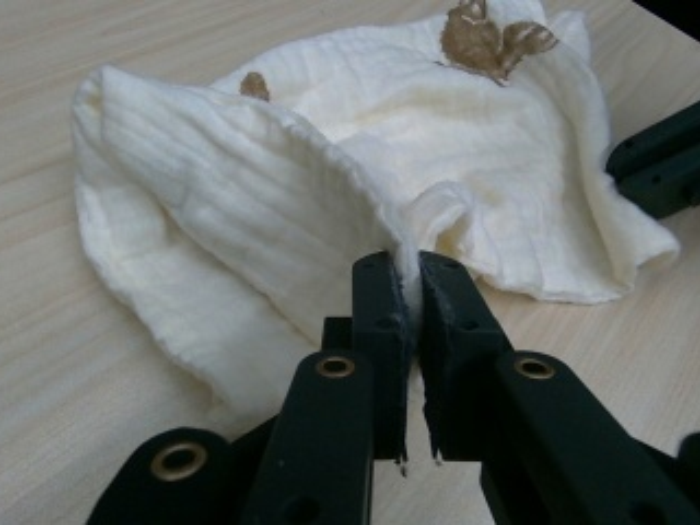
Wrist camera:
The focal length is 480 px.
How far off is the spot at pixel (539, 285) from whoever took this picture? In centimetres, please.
16.8

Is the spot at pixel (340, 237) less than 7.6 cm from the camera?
No

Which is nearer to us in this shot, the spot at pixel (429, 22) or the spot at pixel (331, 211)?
spot at pixel (331, 211)

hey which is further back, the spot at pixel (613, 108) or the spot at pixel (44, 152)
spot at pixel (613, 108)

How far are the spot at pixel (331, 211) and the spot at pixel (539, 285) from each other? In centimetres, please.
8.7

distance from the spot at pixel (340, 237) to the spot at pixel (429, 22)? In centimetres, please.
16.4

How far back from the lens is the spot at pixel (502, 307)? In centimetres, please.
16.8

